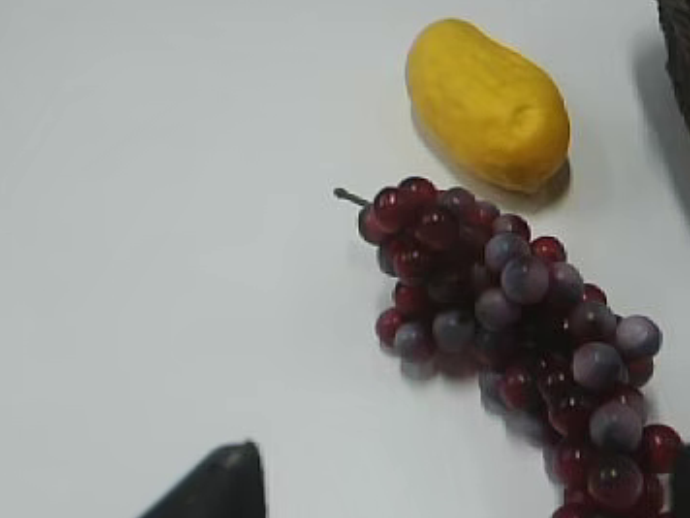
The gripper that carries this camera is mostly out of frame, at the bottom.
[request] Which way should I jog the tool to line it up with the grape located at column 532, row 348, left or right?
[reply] right
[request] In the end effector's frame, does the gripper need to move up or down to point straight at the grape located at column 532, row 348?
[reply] down
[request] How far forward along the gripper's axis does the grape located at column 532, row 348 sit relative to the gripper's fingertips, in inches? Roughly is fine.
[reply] 10
